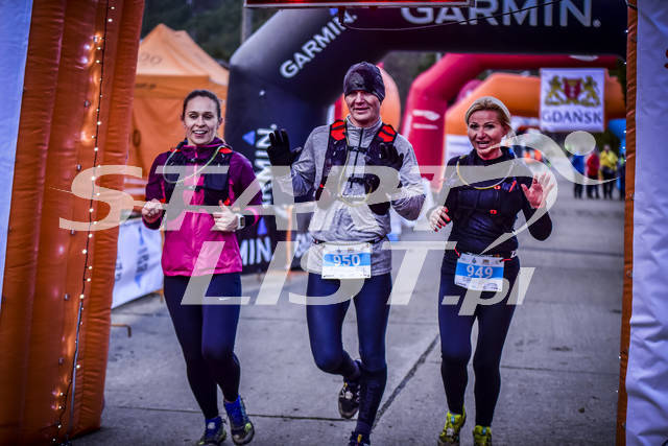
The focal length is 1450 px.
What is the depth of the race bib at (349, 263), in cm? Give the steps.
Edge pixels: (322, 261), (371, 261)
Actual size: about 21.7 cm
Size in pixels = 371 - 322 = 49 px
Depth = focal length * actual size / size in pixels = 1450 * 21.7 / 49 = 642.1 cm
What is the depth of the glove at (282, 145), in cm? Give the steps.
Edge pixels: (282, 129), (282, 166)
Actual size: about 16.2 cm
Size in pixels = 166 - 129 = 37 px
Depth = focal length * actual size / size in pixels = 1450 * 16.2 / 37 = 634.9 cm
